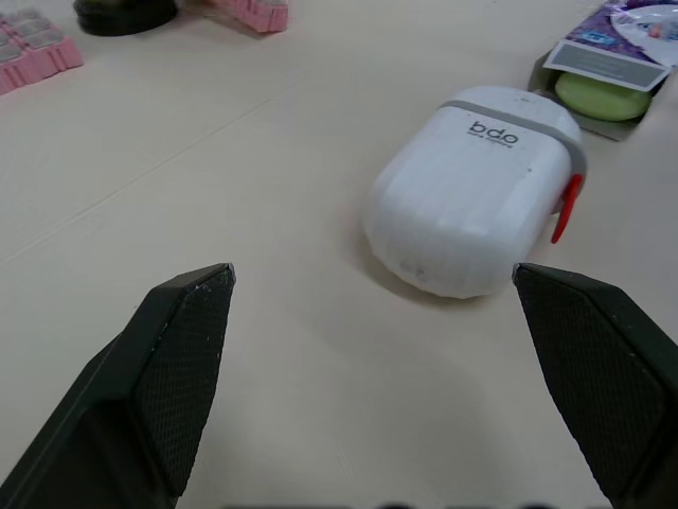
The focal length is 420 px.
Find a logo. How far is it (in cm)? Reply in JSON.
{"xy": [479, 129], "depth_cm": 16.6}
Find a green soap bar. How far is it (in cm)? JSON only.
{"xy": [599, 100], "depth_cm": 22.5}
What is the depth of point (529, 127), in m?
0.17
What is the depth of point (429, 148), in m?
0.16
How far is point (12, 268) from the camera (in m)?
0.17
